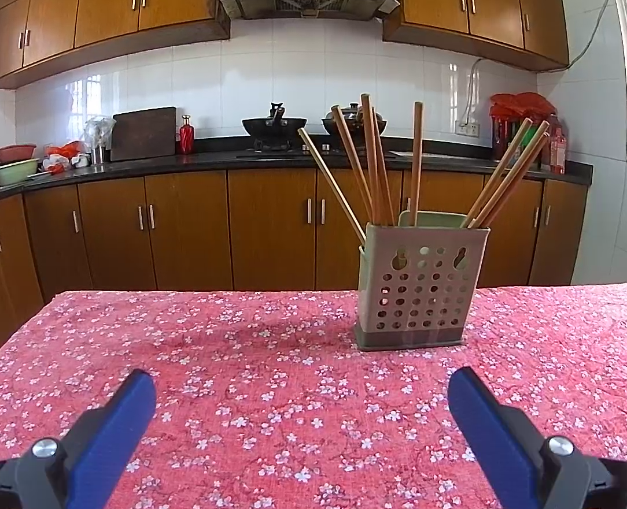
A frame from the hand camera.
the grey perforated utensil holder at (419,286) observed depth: 35.3 cm
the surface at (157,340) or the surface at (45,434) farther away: The surface at (157,340)
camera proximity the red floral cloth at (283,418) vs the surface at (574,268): The red floral cloth at (283,418)
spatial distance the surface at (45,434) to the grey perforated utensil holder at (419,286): 38.6 cm
